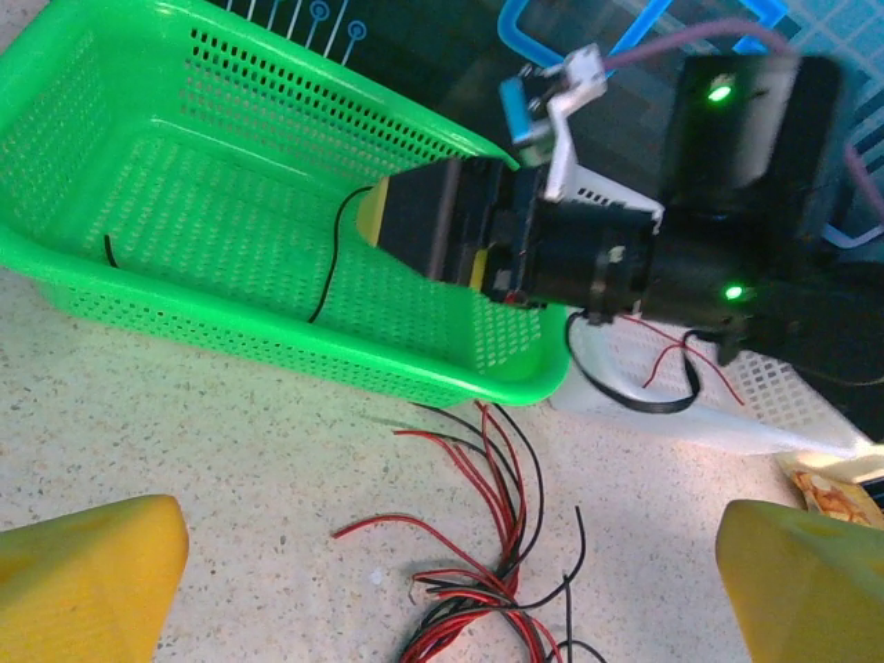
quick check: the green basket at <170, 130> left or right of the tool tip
left

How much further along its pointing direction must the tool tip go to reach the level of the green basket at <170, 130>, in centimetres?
approximately 38.3 centimetres

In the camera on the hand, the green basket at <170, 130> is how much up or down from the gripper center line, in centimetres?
2.2 centimetres up

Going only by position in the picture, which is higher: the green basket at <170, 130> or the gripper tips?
the green basket at <170, 130>

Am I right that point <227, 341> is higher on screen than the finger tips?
yes

